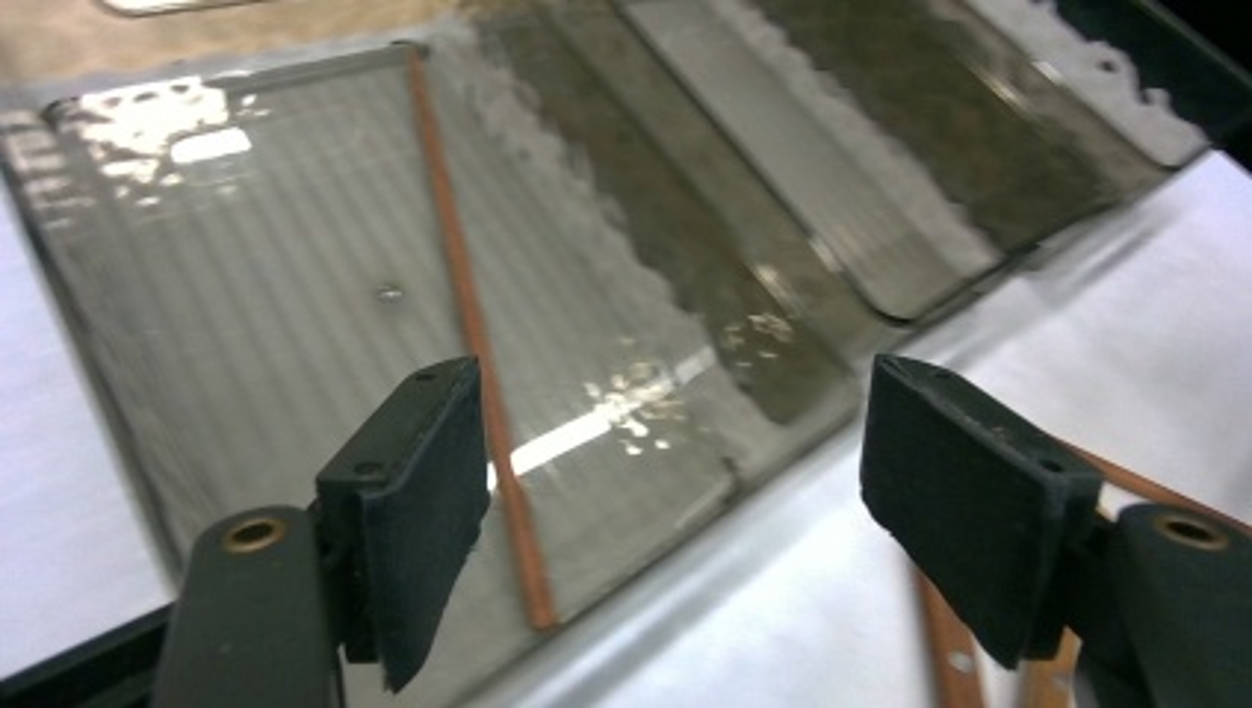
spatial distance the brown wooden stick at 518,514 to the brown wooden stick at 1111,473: 26.0cm
